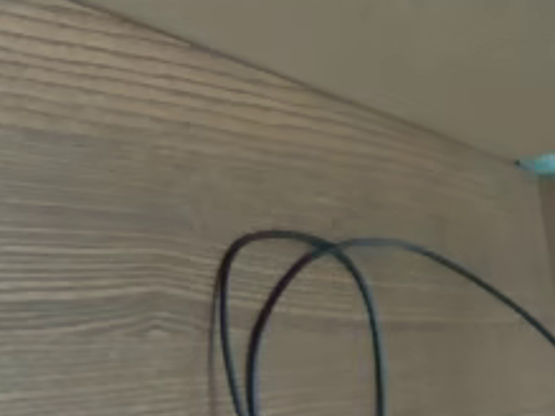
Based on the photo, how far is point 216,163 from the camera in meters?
0.505

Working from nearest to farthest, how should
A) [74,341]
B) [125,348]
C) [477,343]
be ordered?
[74,341]
[125,348]
[477,343]

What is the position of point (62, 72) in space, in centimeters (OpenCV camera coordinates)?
(-11.1, -7.0, 41.2)

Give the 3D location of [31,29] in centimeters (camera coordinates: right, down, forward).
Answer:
(-12.4, -9.0, 39.9)

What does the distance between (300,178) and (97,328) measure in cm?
21.6

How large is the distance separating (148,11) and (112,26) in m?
0.022

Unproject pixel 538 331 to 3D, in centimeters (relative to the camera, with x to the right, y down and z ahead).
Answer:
(26.6, 12.5, 89.4)

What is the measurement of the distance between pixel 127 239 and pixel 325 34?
180mm

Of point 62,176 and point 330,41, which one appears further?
point 330,41

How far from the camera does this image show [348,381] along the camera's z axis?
1.924ft

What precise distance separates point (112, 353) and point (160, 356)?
0.116 feet

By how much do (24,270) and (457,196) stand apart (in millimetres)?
505

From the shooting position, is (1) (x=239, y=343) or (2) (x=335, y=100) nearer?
(1) (x=239, y=343)

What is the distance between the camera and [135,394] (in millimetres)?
421

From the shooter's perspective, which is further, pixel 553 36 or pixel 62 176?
pixel 553 36

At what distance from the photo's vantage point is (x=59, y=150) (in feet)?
1.320

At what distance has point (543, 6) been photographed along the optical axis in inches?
19.73

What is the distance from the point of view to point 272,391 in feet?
1.687

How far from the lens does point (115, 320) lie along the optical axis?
41.7cm

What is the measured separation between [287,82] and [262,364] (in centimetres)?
19.9

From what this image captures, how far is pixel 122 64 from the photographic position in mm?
450

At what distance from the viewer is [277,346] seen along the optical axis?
52.5 centimetres

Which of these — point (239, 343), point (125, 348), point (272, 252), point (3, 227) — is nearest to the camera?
point (3, 227)
